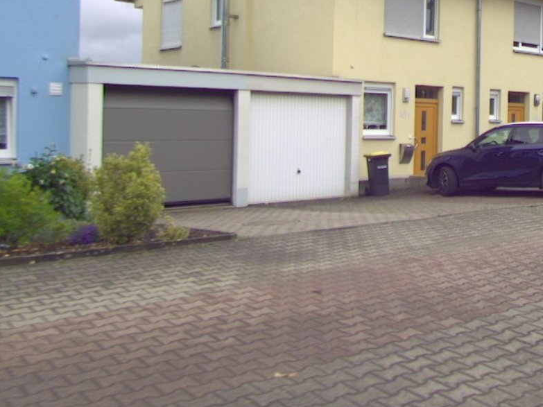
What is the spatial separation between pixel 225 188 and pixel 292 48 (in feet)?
15.9

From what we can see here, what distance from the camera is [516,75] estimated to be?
1884cm

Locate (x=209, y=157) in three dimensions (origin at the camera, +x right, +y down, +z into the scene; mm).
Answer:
(-1117, -848, 13238)

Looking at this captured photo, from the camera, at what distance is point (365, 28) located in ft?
51.6

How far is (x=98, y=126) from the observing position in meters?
12.0

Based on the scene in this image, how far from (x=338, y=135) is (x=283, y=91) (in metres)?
1.66

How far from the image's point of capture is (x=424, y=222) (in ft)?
28.2

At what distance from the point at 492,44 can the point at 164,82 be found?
1005 cm

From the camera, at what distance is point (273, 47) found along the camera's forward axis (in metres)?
17.4

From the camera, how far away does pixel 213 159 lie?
13.3 meters

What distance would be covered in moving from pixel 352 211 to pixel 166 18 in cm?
1389

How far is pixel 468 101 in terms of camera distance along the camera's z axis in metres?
17.9

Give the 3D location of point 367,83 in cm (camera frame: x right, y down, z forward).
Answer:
(226, -271, 1608)

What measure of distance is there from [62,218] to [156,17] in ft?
49.0

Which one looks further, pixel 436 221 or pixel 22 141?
pixel 22 141

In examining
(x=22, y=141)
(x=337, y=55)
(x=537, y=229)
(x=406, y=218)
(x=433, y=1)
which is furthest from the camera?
(x=433, y=1)

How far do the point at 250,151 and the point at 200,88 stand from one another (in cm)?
151

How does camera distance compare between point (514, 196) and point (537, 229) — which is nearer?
point (537, 229)

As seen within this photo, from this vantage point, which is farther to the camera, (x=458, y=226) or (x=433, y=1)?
(x=433, y=1)

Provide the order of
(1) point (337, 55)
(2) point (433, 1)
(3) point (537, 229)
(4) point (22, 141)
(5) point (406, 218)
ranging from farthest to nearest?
(2) point (433, 1), (1) point (337, 55), (4) point (22, 141), (5) point (406, 218), (3) point (537, 229)

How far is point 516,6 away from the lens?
61.4 ft

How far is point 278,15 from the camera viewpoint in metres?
17.1

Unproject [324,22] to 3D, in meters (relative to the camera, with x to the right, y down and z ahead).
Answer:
(1.19, -3.99, 15.60)
